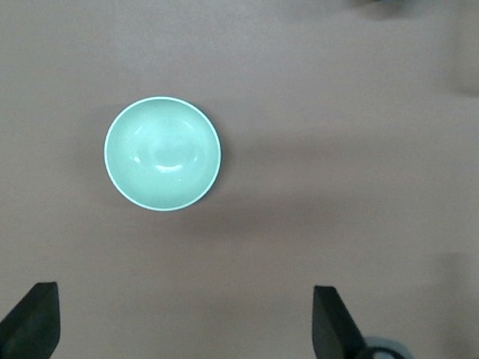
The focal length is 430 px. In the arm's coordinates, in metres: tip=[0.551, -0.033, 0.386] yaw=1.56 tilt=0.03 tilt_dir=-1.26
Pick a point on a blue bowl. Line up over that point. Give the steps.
Blue bowl: pixel (162, 146)
Where the gripper would land: (213, 149)
Gap right in the image: about -0.065 m
Gap up in the image: about 0.002 m
Image right, in the arm's axes = (cos(yaw), sin(yaw)) = (cos(1.56), sin(1.56)) = (0.011, 1.000)
Image up, in the arm's axes = (-sin(yaw), cos(yaw)) = (-1.000, 0.011)
Move = gap right * image right + gap up * image up = -0.065 * (0.011, 1.000) + 0.002 * (-1.000, 0.011) = (-0.003, -0.065) m
Target = tip + move = (0.551, -0.033) + (-0.003, -0.065) = (0.548, -0.098) m
Length of the move = sqrt((-0.003)^2 + (-0.065)^2) = 0.065 m
Lined up already (within 0.02 m)? 0.065 >= 0.02, so no
